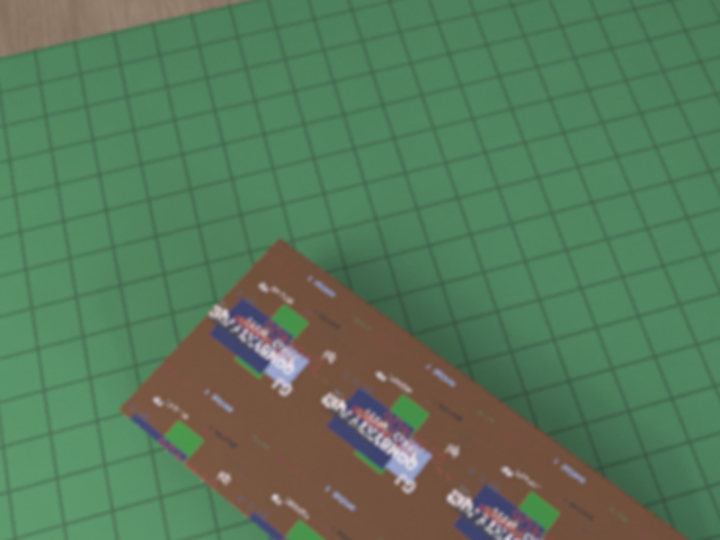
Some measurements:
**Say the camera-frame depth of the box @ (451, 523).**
34.4 cm

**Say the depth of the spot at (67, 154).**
47.5 cm

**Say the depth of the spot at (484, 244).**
43.8 cm

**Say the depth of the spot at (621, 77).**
47.4 cm

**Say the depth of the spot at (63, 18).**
131.6 cm

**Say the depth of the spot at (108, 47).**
50.2 cm

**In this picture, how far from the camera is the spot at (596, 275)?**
42.7 cm

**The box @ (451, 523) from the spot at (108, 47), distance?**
32.0 cm

